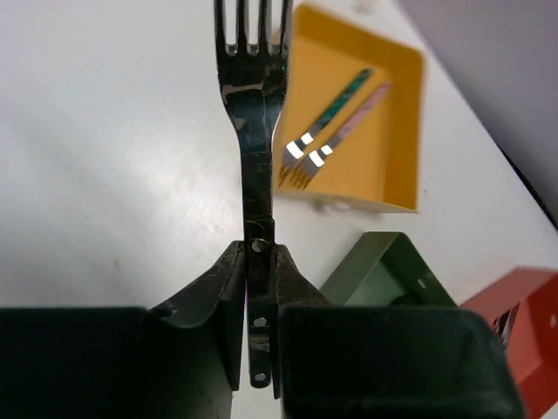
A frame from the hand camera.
estimated depth of the spot at column 366, row 99 (cm):
44.4
the spot at column 38, row 98 depth (cm):
30.4
range to the spot at column 549, row 149 (cm):
52.4
the spot at column 366, row 99 ↔ the spot at column 471, row 228 distance (cm):
25.8
closest to lens, the spot at column 471, row 228 or the spot at column 234, row 232:
spot at column 234, row 232
range to the spot at column 37, row 154 (cm):
30.2
direct distance the spot at column 549, row 149–the spot at column 234, row 232 (cm):
50.8
